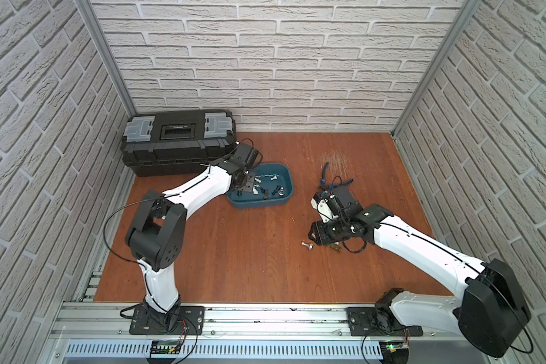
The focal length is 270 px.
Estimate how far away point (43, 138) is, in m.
0.69
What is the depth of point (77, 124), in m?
0.82
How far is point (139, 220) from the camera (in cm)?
50.6
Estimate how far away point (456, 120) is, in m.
0.90
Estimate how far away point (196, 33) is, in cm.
92.1
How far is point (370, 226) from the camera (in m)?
0.57
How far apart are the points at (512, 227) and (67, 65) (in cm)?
130.1
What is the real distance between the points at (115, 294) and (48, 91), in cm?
60.6
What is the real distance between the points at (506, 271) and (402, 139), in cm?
90.3
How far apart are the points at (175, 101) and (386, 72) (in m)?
0.86
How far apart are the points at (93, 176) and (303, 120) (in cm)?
87.0
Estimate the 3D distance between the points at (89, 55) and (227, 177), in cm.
66.5
